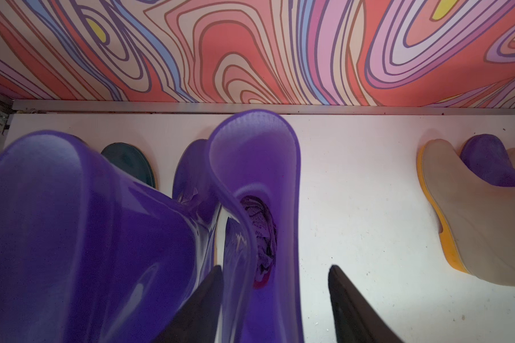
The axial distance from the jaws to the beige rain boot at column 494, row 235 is 15.5 cm.
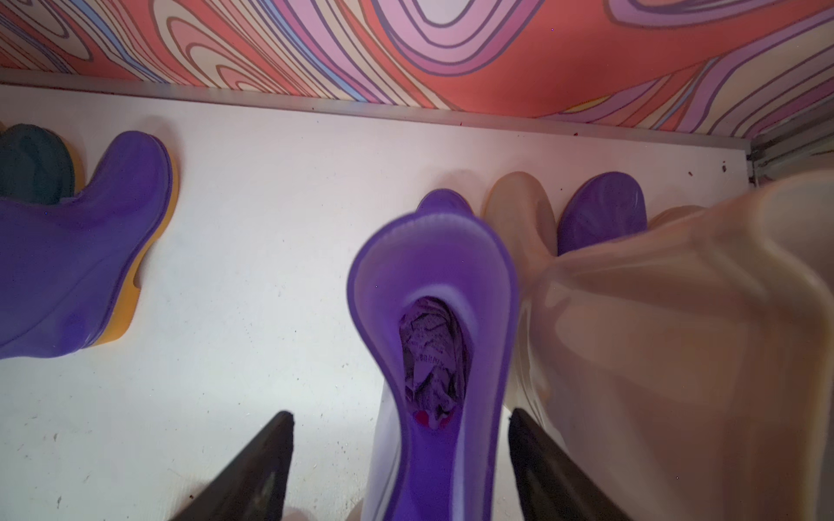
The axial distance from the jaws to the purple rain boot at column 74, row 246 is 19.6 cm.
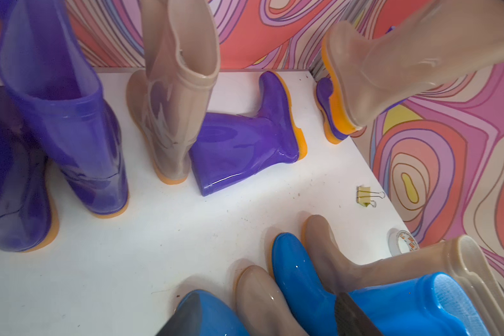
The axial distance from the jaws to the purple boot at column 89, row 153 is 11.1 cm.
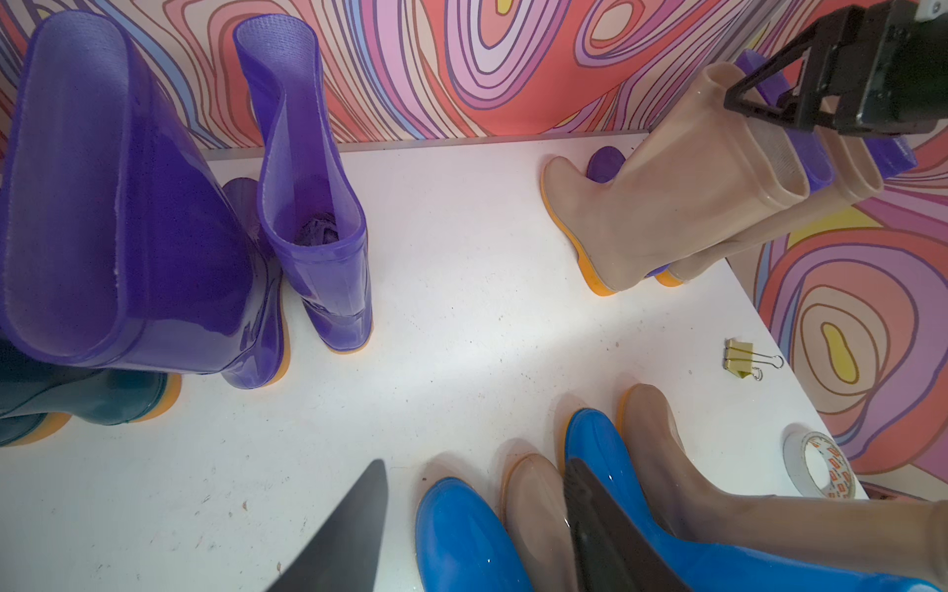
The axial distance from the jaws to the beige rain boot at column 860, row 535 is 6.7 cm.
